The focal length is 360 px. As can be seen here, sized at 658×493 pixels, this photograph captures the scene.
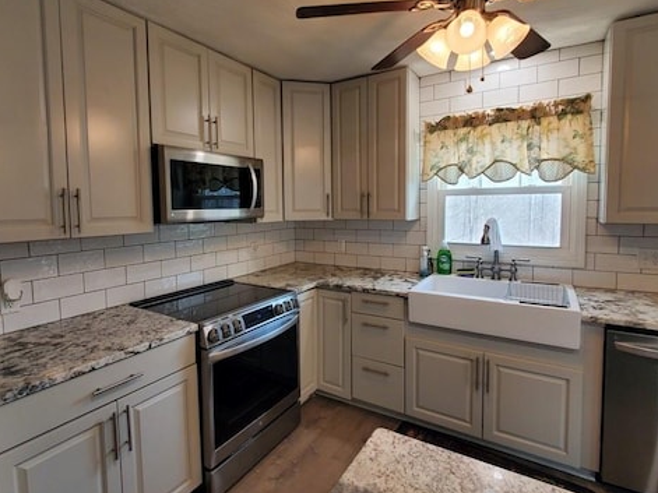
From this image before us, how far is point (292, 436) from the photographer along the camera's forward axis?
7.60ft

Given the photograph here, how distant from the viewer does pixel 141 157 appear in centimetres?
176

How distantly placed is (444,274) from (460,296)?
1.87ft

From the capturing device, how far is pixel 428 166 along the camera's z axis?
264 centimetres

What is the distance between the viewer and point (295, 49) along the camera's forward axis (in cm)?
212

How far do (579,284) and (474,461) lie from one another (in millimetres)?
1912

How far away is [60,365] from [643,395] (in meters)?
2.43

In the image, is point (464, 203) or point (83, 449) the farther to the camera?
point (464, 203)

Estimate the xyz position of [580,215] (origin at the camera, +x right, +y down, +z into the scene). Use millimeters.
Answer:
(1566, -198, 2269)

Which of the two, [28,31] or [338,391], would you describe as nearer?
[28,31]

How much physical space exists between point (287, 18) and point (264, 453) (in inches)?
92.2

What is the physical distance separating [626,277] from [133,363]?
2669 mm

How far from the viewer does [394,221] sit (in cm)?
284

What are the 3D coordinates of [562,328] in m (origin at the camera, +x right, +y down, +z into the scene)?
(1.14, 0.40, 1.80)

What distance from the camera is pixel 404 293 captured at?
88.2 inches

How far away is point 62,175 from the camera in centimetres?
147

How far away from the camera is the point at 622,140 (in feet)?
6.31

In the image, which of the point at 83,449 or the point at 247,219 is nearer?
the point at 83,449

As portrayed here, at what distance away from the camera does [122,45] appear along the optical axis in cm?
164

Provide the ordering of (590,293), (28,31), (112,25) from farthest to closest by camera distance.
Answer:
(590,293), (112,25), (28,31)

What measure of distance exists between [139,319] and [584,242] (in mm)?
2581

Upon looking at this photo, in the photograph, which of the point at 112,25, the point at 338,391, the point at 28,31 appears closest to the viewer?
the point at 28,31

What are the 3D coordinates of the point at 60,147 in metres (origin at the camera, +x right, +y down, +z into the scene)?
(-1.10, -0.41, 1.46)
